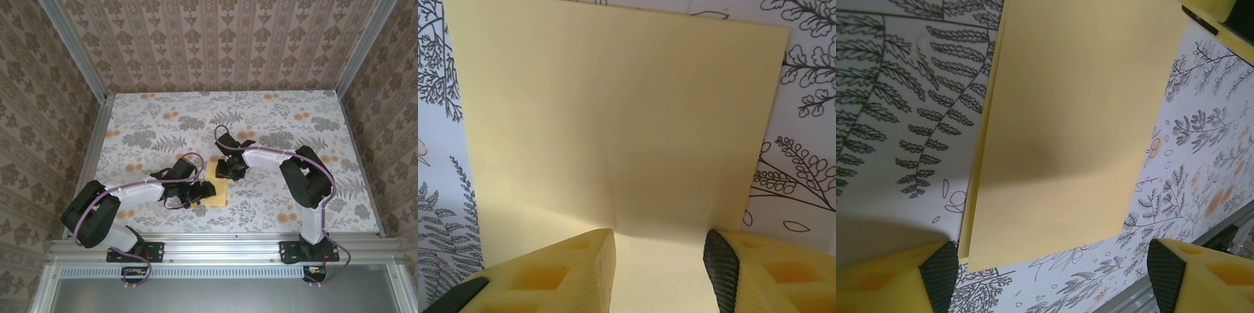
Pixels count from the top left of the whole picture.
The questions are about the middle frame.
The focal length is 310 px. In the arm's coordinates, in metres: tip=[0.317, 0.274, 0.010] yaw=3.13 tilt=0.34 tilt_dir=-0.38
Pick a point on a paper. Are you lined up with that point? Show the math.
Paper: pixel (613, 115)
Going straight down, the gripper lands at: (668, 237)
Error right in the picture ≈ -0.015 m
Error up in the picture ≈ 0.039 m
Picture right, in the arm's axes = (cos(yaw), sin(yaw)) = (cos(3.13), sin(3.13)) = (-1.000, 0.012)
Picture up, in the arm's axes = (-sin(yaw), cos(yaw)) = (-0.012, -1.000)
Move = error right · picture right + error up · picture up = -0.015 · (-1.000, 0.012) + 0.039 · (-0.012, -1.000) = (0.015, -0.039) m
Goal = tip + move = (0.317, 0.274) + (0.015, -0.039) = (0.332, 0.235) m
Distance to move = √(0.015² + (-0.039)²) = 0.042 m
Lined up (within 0.02 m)? 0.042 ≥ 0.02, so no
